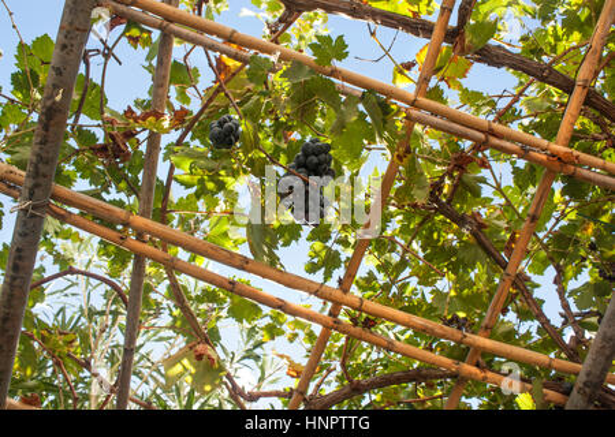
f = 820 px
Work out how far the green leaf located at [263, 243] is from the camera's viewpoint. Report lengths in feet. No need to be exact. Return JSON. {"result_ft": 5}
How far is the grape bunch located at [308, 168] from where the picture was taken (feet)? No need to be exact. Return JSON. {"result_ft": 5}
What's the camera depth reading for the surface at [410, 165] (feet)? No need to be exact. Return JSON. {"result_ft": 5}
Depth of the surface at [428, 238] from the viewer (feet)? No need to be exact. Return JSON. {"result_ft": 7}
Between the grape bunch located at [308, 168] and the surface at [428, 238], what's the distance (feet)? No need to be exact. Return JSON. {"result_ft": 2}
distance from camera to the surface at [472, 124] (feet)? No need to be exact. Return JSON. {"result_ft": 5}
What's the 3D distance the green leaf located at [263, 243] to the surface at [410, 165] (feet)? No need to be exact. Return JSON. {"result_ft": 1}
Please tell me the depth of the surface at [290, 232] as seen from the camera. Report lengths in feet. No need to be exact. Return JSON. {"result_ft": 6}
